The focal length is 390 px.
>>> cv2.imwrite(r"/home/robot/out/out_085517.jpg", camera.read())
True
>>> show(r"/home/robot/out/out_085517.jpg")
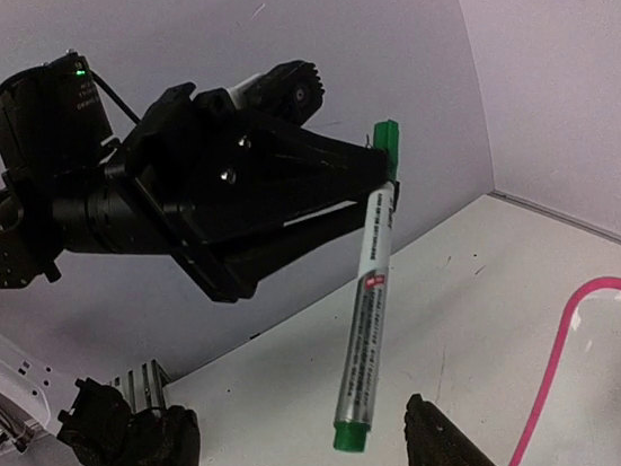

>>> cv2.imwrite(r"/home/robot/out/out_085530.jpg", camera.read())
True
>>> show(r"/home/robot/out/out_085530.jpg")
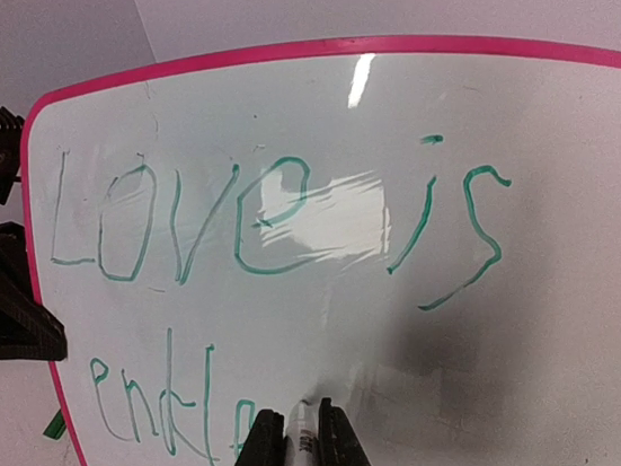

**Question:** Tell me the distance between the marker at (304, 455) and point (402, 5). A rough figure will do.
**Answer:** Around 48 cm

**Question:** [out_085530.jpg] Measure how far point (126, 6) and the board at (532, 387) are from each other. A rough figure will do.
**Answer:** Around 80 cm

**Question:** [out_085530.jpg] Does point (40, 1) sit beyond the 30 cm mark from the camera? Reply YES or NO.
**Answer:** YES

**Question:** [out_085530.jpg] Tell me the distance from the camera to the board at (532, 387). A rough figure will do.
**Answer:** Around 11 cm

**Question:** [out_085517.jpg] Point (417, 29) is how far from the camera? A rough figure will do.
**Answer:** Around 58 cm

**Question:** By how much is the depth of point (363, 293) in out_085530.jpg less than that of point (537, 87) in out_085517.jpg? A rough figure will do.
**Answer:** 42 cm

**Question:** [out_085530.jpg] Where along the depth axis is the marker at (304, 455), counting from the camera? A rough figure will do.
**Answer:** Around 7 cm

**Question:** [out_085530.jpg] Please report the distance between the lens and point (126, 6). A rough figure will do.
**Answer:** Around 59 cm

